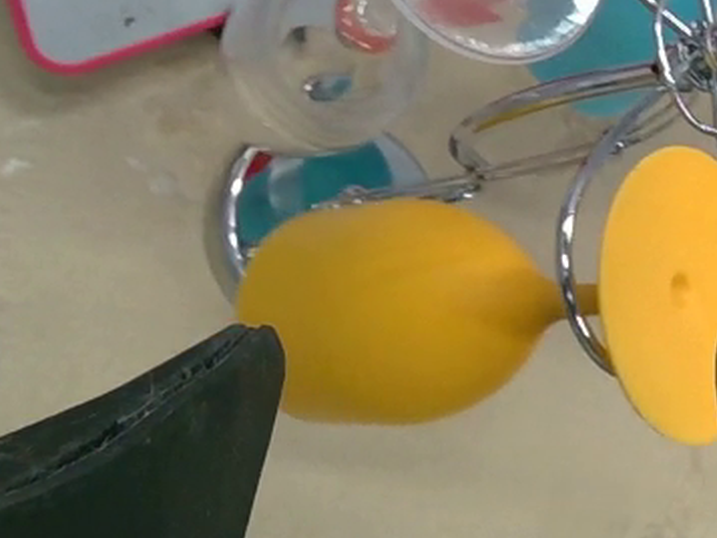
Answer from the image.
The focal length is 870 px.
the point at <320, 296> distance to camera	27.9 cm
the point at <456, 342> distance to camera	25.6 cm
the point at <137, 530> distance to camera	10.4 cm
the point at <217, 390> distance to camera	12.5 cm
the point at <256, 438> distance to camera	14.3 cm
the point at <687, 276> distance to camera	20.9 cm
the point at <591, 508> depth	59.6 cm
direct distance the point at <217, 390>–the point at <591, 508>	52.7 cm
